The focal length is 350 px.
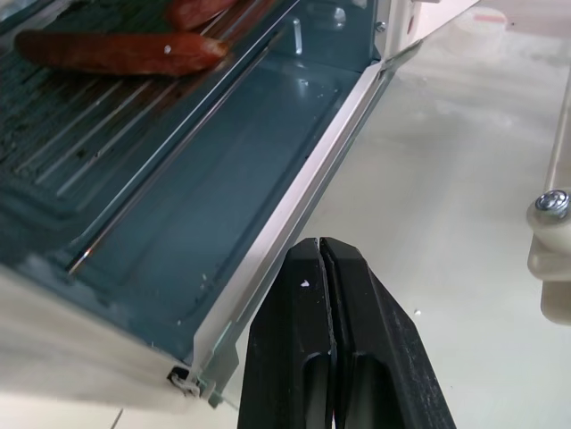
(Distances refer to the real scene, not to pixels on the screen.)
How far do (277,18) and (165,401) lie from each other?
197 millimetres

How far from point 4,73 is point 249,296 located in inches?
7.47

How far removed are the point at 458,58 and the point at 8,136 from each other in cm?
32.0

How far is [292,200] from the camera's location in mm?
188

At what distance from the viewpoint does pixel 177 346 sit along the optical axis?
0.494 feet

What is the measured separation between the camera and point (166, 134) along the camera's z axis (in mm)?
152

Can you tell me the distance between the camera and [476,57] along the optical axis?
0.289m

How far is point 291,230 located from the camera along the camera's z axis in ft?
0.632

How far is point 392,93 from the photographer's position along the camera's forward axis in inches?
10.91

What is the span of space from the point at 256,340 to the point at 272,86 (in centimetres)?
24.1

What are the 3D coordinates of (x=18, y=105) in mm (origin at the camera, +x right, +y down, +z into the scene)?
(-140, -59, 182)

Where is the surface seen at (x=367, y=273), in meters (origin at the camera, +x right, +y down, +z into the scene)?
(0.018, 0.012, 0.077)

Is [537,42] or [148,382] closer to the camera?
[148,382]

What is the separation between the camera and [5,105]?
0.601 ft

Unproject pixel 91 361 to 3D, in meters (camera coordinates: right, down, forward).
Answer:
(-0.059, 0.044, 0.105)

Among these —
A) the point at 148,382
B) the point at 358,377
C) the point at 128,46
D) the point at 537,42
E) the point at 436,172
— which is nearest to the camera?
the point at 358,377

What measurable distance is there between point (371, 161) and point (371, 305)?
0.189 metres

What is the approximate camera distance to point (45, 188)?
0.482ft

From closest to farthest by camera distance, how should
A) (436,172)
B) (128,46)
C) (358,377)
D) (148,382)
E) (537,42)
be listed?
1. (358,377)
2. (148,382)
3. (128,46)
4. (436,172)
5. (537,42)

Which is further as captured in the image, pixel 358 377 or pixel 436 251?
pixel 436 251

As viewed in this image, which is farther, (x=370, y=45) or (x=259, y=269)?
(x=370, y=45)

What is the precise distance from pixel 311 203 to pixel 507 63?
0.217 m

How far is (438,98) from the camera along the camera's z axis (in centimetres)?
27.0
